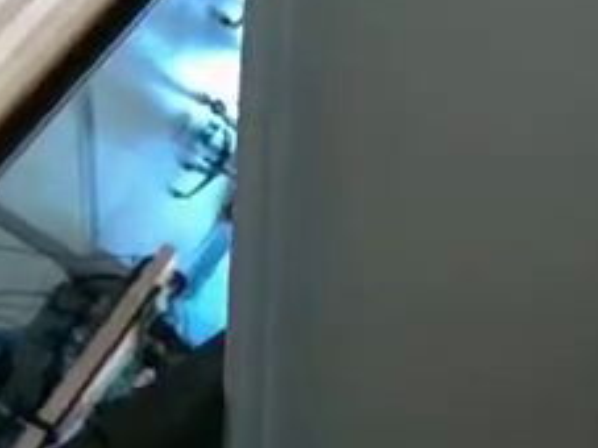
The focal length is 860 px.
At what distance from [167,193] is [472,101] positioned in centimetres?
413.8

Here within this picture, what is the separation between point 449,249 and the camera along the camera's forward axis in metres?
0.079

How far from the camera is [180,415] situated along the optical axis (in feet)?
0.248

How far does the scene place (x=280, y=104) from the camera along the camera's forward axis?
0.283ft

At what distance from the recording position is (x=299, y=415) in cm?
7.7

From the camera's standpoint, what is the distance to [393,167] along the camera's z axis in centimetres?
8.3

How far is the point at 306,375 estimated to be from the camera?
0.257 feet

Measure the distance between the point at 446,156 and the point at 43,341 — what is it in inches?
102.03

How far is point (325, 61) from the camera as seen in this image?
87 millimetres

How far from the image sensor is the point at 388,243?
0.081m

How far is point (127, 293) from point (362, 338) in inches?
96.06

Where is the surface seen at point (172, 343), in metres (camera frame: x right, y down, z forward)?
(-0.400, 0.390, 2.867)

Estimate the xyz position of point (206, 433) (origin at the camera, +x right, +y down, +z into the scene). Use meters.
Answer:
(-0.008, 0.018, 0.075)

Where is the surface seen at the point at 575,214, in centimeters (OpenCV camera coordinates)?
(2.6, -0.1, 7.8)

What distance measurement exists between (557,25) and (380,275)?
1.21 inches

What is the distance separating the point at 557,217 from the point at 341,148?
0.072 ft

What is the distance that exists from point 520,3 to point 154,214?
404.0 centimetres

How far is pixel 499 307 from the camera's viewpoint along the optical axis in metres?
0.077
